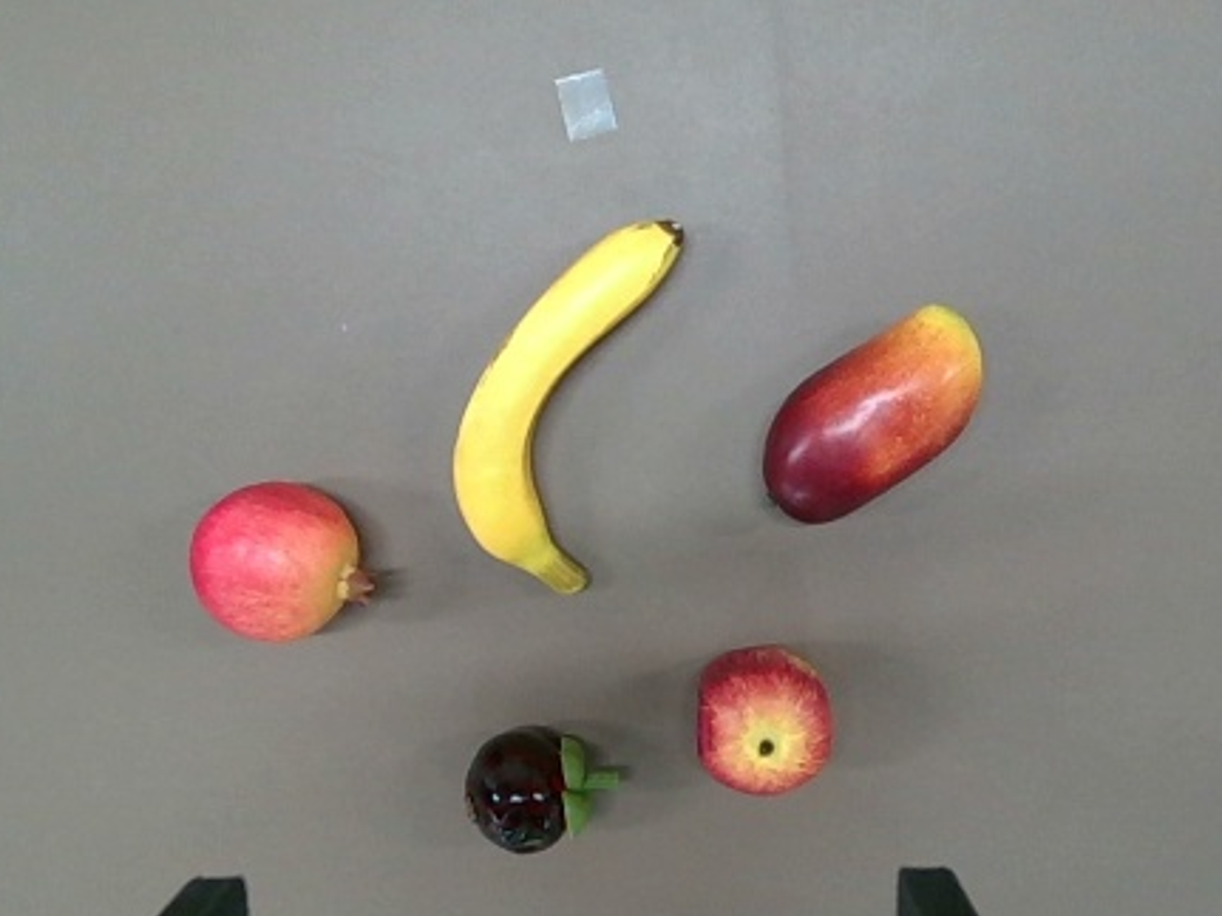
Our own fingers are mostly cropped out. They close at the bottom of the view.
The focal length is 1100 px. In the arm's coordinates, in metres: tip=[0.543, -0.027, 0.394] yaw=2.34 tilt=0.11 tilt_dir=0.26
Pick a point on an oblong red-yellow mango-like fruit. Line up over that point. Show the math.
Oblong red-yellow mango-like fruit: at (877, 415)
Where the gripper would land: (669, 463)
Gap right in the image ≈ 0.094 m
Gap up in the image ≈ 0.030 m
Image right, in the arm's axes = (cos(yaw), sin(yaw)) = (cos(2.34), sin(2.34)) = (-0.696, 0.718)
Image up, in the arm's axes = (-sin(yaw), cos(yaw)) = (-0.718, -0.696)
Move = gap right * image right + gap up * image up = 0.094 * (-0.696, 0.718) + 0.030 * (-0.718, -0.696) = (-0.087, 0.047) m
Goal = tip + move = (0.543, -0.027) + (-0.087, 0.047) = (0.456, 0.020) m
Length of the move = sqrt((-0.087)^2 + 0.047^2) = 0.099 m
Already lined up (within 0.02 m)? 0.099 >= 0.02, so no
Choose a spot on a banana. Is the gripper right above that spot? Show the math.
Banana: at (630, 259)
Where the gripper would land: (669, 463)
Gap right in the image ≈ -0.015 m
Gap up in the image ≈ 0.101 m
Image right, in the arm's axes = (cos(yaw), sin(yaw)) = (cos(2.34), sin(2.34)) = (-0.696, 0.718)
Image up, in the arm's axes = (-sin(yaw), cos(yaw)) = (-0.718, -0.696)
Move = gap right * image right + gap up * image up = -0.015 * (-0.696, 0.718) + 0.101 * (-0.718, -0.696) = (-0.062, -0.081) m
Goal = tip + move = (0.543, -0.027) + (-0.062, -0.081) = (0.481, -0.108) m
Length of the move = sqrt((-0.062)^2 + (-0.081)^2) = 0.102 m
Lined up (within 0.02 m)? 0.102 >= 0.02, so no
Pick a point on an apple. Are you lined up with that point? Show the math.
Apple: at (764, 699)
Where the gripper would land: (669, 463)
Gap right in the image ≈ 0.045 m
Gap up in the image ≈ -0.105 m
Image right, in the arm's axes = (cos(yaw), sin(yaw)) = (cos(2.34), sin(2.34)) = (-0.696, 0.718)
Image up, in the arm's axes = (-sin(yaw), cos(yaw)) = (-0.718, -0.696)
Move = gap right * image right + gap up * image up = 0.045 * (-0.696, 0.718) + (-0.105) * (-0.718, -0.696) = (0.044, 0.105) m
Goal = tip + move = (0.543, -0.027) + (0.044, 0.105) = (0.587, 0.078) m
Length of the move = sqrt(0.044^2 + 0.105^2) = 0.114 m
Lined up (within 0.02 m)? 0.114 >= 0.02, so no
